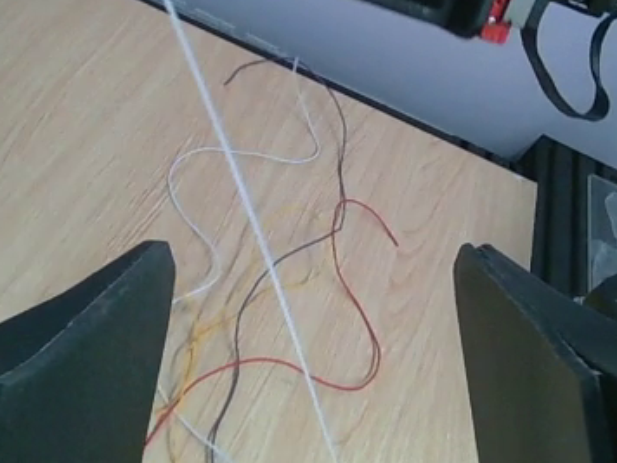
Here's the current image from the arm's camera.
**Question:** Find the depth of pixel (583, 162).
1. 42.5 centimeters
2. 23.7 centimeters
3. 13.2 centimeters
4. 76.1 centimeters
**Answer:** 4.

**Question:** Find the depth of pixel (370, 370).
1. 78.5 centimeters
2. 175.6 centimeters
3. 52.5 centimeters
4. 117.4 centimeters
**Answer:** 3.

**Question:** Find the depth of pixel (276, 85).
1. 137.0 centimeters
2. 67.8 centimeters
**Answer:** 2.

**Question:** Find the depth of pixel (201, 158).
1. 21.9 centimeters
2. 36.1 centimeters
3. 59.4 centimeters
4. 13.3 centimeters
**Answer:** 3.

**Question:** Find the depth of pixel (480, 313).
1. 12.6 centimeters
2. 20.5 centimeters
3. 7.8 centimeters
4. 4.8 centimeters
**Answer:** 1.

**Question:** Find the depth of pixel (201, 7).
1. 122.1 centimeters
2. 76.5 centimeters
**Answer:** 2.

